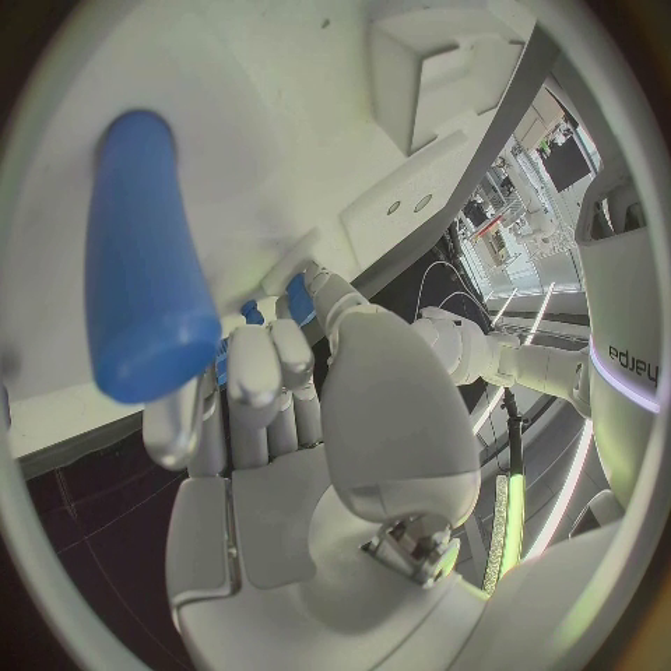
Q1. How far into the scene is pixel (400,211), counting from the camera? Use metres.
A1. 0.146 m.

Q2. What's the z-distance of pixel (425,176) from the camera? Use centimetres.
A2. 11.5 cm.

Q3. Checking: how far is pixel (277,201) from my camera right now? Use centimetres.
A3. 7.7 cm.

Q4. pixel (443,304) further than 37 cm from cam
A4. Yes.

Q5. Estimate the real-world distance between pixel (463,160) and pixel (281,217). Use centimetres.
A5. 18.1 cm.

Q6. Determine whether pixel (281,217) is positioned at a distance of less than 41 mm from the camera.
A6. No.

